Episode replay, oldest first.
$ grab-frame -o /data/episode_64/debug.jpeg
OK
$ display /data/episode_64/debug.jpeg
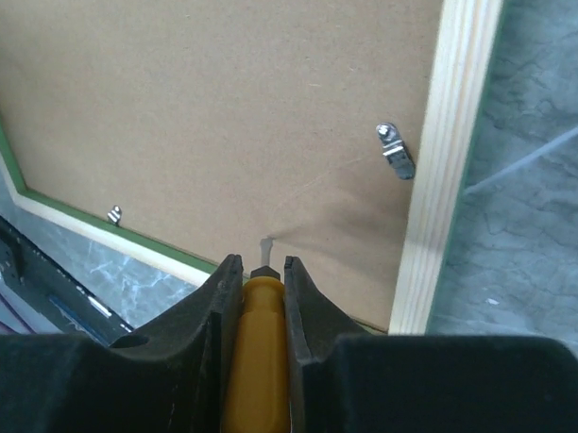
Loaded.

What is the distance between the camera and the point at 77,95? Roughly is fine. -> Approximately 235 mm.
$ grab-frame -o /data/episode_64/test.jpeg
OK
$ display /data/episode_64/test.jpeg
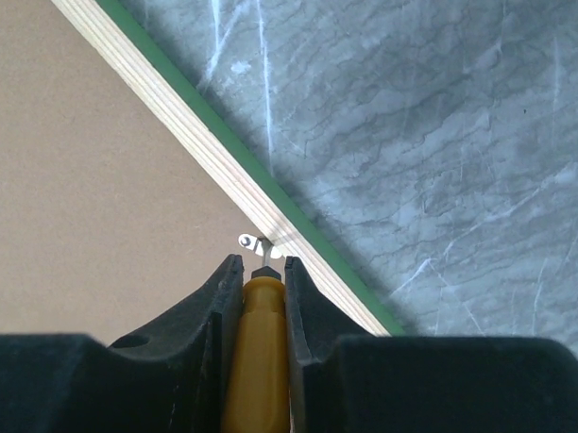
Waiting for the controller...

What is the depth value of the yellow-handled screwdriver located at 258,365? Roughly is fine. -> The yellow-handled screwdriver located at 258,365 sits about 94 mm away.
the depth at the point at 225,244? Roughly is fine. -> 215 mm.
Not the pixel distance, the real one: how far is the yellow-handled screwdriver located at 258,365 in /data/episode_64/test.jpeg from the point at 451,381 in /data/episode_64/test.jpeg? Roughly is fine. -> approx 70 mm
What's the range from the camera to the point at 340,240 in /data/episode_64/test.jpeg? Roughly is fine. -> It's about 217 mm away.
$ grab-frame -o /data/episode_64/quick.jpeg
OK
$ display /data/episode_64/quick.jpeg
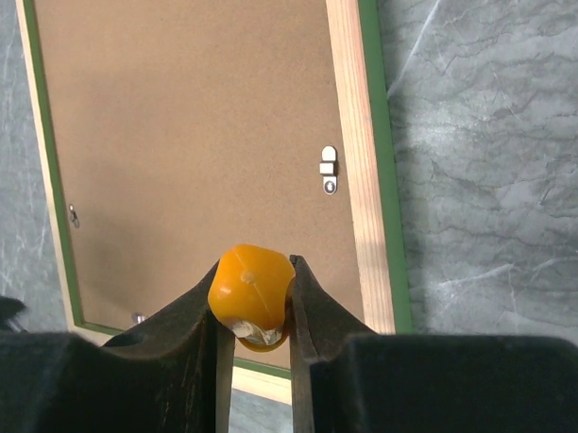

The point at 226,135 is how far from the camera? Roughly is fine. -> 238 mm.
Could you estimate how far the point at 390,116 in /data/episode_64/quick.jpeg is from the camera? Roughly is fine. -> Roughly 189 mm.
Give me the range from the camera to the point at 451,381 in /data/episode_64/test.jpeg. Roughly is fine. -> Depth: 31 mm.
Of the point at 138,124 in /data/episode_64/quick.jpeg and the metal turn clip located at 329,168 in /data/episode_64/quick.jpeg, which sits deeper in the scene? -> I'd go with the point at 138,124 in /data/episode_64/quick.jpeg.
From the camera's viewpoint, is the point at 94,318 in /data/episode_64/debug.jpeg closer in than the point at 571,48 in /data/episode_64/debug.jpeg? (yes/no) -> No.
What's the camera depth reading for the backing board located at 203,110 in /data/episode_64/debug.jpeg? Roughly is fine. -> 192 mm from the camera.
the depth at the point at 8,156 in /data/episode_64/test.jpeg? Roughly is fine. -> The depth is 211 mm.
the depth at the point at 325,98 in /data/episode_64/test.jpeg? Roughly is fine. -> It's 186 mm away.
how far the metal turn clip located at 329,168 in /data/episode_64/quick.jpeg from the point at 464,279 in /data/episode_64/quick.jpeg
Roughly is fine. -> ~79 mm
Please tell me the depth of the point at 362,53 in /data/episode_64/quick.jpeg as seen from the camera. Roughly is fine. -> The depth is 178 mm.
